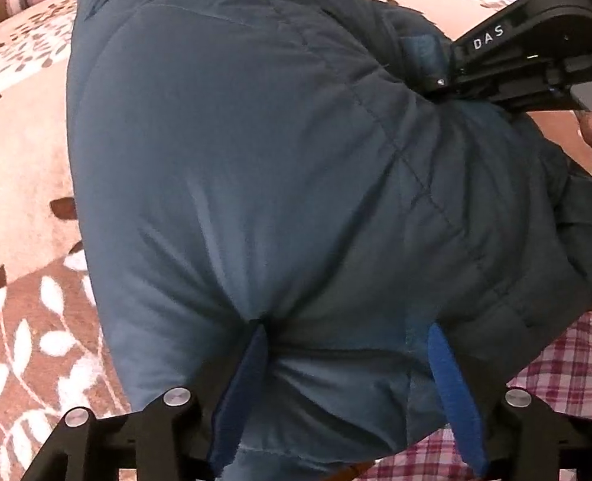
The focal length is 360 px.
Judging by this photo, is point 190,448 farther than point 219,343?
No

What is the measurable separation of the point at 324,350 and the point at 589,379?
20.8 centimetres

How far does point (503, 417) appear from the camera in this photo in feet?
0.217

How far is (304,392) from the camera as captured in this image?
0.372ft

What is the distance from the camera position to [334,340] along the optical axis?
0.379 feet

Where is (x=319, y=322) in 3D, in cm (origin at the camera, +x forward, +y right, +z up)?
(11.4, 0.7, -2.6)

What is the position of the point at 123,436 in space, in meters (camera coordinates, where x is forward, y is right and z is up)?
(0.072, -0.044, -0.047)

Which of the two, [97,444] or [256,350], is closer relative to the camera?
[97,444]

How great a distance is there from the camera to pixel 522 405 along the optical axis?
6.6 cm

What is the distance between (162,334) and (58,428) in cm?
5.1

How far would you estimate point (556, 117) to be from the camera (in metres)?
0.339

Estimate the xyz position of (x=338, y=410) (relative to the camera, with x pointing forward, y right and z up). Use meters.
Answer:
(0.112, 0.013, -0.057)

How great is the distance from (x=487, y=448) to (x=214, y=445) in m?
0.058

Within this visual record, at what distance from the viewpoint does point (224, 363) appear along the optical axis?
0.304 ft

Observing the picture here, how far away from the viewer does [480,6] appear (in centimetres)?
59.3

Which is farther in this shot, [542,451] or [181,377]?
[181,377]

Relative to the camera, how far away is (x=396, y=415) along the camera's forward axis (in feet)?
0.370

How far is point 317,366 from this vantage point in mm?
114

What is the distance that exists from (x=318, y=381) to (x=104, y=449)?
0.071 meters

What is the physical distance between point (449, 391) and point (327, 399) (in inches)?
1.65

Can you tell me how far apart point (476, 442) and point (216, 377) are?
0.212 ft
